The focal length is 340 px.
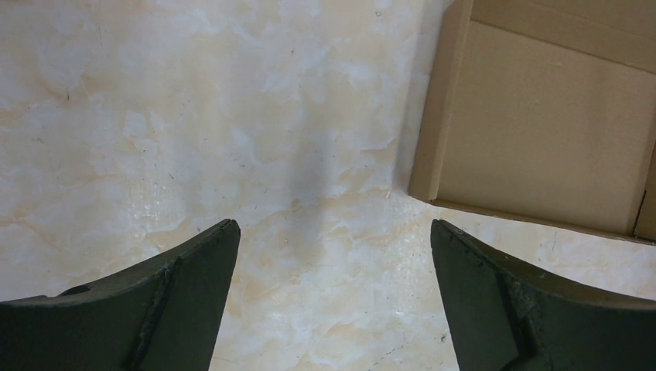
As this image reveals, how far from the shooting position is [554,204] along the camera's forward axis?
0.833 feet

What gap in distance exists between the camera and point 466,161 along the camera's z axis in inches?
9.43

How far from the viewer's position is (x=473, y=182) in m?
0.242

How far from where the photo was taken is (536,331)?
72 millimetres

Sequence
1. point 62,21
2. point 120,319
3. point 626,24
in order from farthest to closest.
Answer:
point 626,24 → point 62,21 → point 120,319

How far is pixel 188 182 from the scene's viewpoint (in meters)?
0.212

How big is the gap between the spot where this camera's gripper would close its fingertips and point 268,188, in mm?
85

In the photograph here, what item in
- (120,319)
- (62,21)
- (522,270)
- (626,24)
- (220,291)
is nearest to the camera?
(120,319)

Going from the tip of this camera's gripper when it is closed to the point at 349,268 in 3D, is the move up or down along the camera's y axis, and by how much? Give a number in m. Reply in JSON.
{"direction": "down", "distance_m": 0.039}

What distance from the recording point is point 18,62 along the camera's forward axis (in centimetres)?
19.2

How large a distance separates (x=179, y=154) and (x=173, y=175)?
0.045 feet

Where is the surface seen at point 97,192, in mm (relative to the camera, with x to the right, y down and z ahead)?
(-146, 4, 204)

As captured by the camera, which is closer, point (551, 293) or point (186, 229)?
point (551, 293)

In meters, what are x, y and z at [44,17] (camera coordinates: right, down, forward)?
(-0.168, -0.098, 0.192)

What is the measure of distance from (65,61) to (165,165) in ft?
0.269

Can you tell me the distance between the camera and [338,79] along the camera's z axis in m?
0.222

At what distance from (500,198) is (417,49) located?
0.124m

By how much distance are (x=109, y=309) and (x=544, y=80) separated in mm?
288

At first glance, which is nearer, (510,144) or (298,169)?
(298,169)

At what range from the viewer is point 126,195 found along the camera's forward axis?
0.207 m

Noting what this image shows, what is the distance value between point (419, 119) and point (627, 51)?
169 millimetres

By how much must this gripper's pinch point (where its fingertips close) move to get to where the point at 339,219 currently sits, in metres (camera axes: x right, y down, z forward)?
(0.004, 0.004, 0.081)

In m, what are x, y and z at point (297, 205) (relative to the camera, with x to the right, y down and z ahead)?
(-0.024, 0.013, 0.225)

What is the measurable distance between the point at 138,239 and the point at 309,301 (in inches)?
4.68

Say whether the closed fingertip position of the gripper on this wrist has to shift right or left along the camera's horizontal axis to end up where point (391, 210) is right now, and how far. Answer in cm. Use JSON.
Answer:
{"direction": "right", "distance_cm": 4.0}

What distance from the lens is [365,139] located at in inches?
8.99
